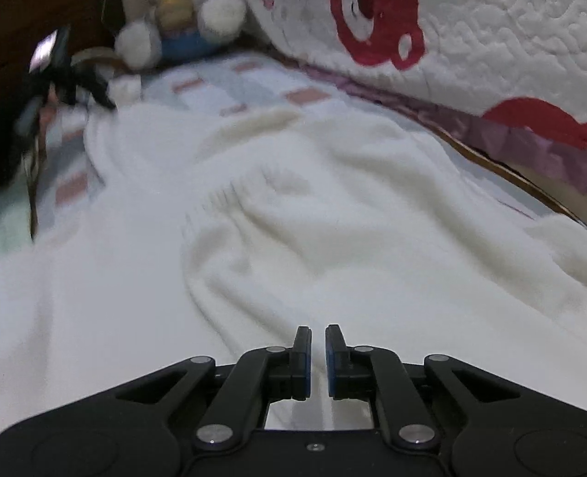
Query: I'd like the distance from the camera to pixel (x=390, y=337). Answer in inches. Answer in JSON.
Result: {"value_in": 7.7}
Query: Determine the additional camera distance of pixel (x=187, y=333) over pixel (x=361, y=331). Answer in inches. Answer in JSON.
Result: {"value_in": 1.3}
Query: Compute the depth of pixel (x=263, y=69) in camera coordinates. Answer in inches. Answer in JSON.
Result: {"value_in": 25.8}
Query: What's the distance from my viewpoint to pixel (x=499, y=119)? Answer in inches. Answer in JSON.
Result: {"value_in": 13.3}
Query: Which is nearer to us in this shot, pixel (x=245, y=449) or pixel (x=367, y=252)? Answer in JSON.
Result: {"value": "pixel (x=245, y=449)"}
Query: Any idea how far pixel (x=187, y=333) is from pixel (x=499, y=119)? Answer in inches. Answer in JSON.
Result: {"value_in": 15.6}
